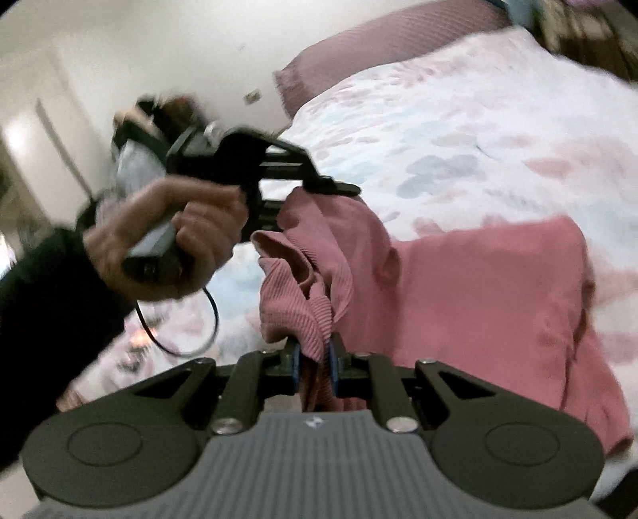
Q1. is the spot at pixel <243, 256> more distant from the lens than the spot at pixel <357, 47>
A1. Nope.

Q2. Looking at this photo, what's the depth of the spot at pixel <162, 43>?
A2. 7.0 feet.

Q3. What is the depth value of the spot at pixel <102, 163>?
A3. 7.0 feet.

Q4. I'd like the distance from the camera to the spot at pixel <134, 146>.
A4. 6.2 feet.

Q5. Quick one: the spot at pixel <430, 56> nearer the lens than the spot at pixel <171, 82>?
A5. Yep.

